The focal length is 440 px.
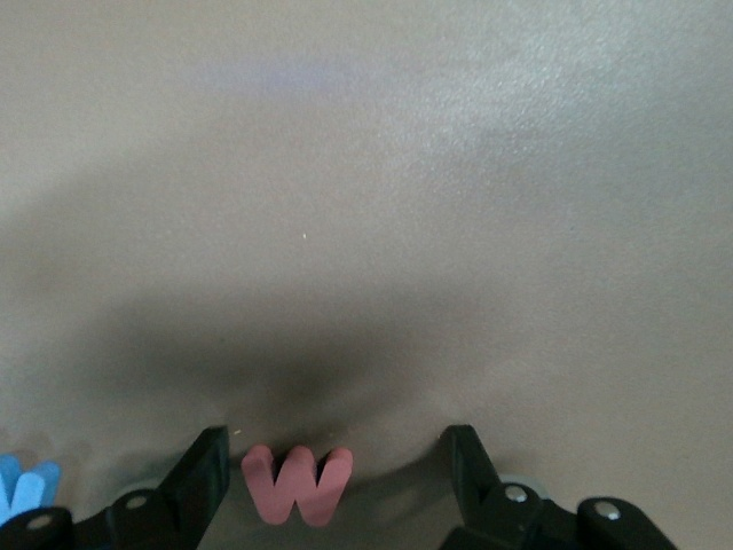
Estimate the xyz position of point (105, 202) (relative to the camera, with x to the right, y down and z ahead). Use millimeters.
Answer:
(-86, -24, 144)

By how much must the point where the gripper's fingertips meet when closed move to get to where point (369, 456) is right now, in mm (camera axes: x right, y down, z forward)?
(11, 1, -14)

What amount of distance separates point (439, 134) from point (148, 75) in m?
0.093

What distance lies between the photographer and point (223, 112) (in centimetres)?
13.9

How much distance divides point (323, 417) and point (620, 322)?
0.101 metres

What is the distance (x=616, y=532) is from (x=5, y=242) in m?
0.193

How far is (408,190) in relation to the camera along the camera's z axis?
0.139 m

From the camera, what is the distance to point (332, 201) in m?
0.140

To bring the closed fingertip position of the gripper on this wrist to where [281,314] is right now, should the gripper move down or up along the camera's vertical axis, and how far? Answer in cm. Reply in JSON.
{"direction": "up", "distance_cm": 4.7}

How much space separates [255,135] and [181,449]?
109mm

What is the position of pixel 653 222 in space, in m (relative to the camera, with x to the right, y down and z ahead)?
(0.089, -0.017, 0.137)

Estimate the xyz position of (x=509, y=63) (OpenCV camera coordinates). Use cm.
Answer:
(4.3, -6.5, 13.4)

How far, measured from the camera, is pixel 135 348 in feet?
0.487

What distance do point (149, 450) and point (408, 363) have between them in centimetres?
9.5

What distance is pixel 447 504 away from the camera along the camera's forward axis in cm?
15.0

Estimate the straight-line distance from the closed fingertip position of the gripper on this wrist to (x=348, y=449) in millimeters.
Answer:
15

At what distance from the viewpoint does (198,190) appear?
14.2 cm

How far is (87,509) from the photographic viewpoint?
0.512 ft

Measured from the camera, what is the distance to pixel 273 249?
143mm

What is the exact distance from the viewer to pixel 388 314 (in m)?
0.144

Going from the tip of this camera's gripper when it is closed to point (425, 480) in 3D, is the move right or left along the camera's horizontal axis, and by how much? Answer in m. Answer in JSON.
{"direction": "right", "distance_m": 0.030}

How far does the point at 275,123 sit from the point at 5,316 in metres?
0.113
